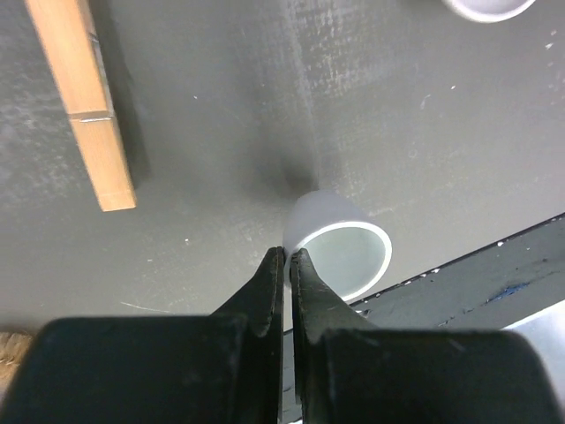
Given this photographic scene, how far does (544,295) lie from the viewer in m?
0.308

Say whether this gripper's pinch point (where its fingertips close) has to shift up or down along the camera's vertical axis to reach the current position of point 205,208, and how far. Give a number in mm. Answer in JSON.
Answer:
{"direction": "up", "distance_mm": 21}

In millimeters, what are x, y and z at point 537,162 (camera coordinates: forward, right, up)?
(217, 160, 32)

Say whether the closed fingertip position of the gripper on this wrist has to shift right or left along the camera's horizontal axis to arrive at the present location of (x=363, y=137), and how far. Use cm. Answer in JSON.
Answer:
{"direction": "right", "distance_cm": 3.7}

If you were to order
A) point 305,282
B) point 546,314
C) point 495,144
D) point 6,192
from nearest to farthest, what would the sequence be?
1. point 305,282
2. point 6,192
3. point 495,144
4. point 546,314

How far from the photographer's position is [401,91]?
0.536 feet

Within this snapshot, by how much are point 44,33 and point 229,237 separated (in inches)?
4.40

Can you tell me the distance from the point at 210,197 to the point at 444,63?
128mm

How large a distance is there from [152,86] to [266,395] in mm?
118

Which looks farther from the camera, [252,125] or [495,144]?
[495,144]

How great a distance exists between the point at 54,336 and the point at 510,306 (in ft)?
1.163

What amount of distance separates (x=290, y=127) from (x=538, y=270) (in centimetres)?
25.8

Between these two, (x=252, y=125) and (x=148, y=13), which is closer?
(x=148, y=13)

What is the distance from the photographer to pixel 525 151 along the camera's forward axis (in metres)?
0.210

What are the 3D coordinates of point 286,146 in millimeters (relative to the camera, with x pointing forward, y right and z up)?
(162, 0, 31)

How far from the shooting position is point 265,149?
0.160 meters

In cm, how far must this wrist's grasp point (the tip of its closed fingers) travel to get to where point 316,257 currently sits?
1.6

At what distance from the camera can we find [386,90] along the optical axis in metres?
0.161

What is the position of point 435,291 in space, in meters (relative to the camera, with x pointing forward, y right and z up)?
(0.259, 0.112, -0.060)

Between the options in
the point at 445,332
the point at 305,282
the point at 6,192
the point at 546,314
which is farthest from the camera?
the point at 546,314

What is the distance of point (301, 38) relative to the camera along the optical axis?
138 millimetres

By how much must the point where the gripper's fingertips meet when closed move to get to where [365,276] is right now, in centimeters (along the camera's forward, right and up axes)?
(0.1, 3.3, -0.9)

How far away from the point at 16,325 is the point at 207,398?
19.6 cm

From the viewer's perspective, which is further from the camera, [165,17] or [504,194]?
[504,194]

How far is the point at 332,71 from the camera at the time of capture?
149 millimetres

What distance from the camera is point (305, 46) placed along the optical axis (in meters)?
0.140

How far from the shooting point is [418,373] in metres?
0.031
